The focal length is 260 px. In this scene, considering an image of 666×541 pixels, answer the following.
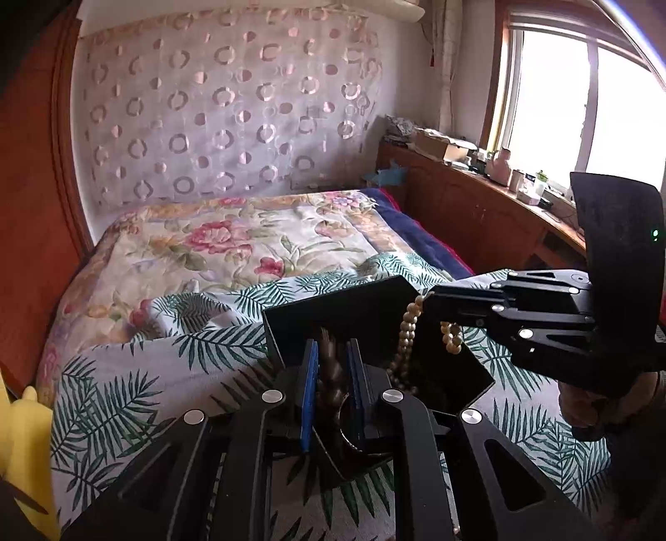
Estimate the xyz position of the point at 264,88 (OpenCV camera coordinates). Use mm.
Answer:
(-468, -1352, 1347)

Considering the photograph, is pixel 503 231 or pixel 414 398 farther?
pixel 503 231

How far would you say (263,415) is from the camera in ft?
0.23

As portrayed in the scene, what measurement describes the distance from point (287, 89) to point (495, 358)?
6.338 ft

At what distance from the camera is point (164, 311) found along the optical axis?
1.646 feet

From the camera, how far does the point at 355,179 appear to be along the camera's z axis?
6.644 ft

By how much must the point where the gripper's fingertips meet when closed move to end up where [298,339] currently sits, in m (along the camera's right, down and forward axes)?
(-0.027, 0.011, 0.072)

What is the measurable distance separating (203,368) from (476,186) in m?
1.55

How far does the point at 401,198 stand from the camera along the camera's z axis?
1.77 m

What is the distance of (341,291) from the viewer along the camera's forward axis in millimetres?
203

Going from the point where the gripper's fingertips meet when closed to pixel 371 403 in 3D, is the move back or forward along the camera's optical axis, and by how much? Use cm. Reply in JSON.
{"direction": "back", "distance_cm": 5.3}

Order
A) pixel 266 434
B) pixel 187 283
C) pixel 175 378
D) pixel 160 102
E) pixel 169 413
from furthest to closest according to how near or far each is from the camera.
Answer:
1. pixel 160 102
2. pixel 187 283
3. pixel 175 378
4. pixel 169 413
5. pixel 266 434

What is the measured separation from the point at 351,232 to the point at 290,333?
85.7 centimetres

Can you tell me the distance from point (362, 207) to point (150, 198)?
154.1cm

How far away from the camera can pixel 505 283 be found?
15.2 cm

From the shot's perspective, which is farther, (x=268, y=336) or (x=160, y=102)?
(x=160, y=102)

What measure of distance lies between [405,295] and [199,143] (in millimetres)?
1835

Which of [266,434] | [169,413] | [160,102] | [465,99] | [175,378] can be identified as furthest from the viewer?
[465,99]

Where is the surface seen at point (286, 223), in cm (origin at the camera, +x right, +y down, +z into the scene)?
(-19.0, -24.8, 102.6)

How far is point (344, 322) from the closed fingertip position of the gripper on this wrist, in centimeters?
8.7

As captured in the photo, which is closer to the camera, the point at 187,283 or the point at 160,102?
the point at 187,283

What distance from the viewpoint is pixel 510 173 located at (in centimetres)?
119.5

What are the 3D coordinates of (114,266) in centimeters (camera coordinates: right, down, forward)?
(-72.5, -5.5, 62.2)

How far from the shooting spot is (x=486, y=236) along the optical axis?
1261 mm

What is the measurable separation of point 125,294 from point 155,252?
0.823 ft

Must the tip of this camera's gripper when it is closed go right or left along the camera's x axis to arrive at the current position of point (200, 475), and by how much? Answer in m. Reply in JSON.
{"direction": "left", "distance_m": 0.035}

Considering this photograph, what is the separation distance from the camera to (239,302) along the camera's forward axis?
1.888 feet
